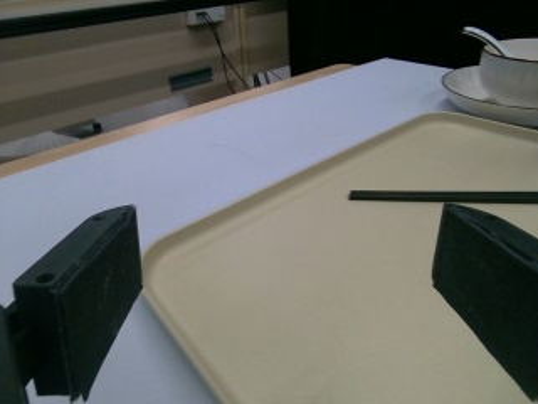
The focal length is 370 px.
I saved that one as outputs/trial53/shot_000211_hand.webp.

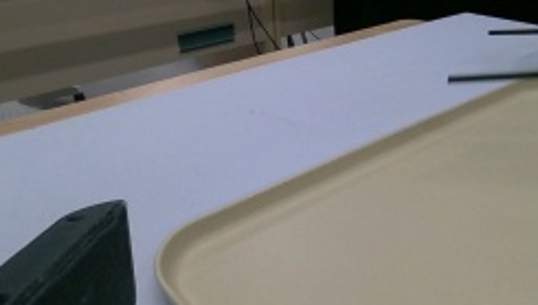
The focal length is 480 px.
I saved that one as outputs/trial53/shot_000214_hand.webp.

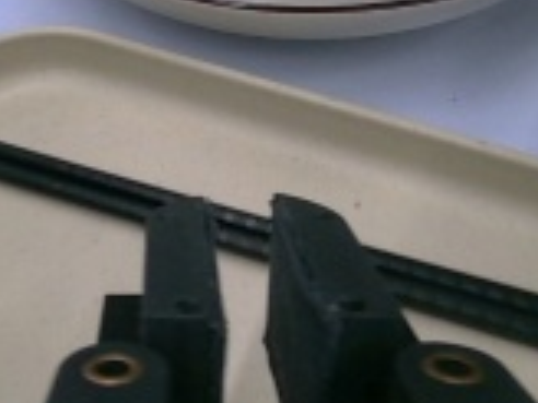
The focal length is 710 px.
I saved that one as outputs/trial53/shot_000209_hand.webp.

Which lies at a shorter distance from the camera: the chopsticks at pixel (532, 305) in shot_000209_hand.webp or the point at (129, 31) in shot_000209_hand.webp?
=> The chopsticks at pixel (532, 305) in shot_000209_hand.webp.
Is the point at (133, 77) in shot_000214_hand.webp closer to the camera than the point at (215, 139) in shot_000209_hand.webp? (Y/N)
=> N.
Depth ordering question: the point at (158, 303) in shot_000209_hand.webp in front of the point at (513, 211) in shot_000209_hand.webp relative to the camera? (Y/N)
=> Y.
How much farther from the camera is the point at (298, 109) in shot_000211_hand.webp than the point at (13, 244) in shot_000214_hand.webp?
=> 22.2 cm.
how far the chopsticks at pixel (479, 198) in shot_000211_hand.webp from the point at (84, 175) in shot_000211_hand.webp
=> 35.3 cm.
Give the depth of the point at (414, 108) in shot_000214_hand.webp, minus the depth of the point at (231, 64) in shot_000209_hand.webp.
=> 19.9 cm.
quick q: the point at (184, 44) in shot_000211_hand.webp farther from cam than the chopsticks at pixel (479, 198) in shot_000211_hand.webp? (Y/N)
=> Y.
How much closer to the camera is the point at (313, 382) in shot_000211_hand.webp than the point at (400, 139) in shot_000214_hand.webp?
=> 15.4 cm.
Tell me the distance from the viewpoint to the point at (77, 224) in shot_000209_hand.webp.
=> 16.0 cm.
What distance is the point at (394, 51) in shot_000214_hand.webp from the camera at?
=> 54.3 cm.
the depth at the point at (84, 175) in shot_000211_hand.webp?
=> 35.6 cm.
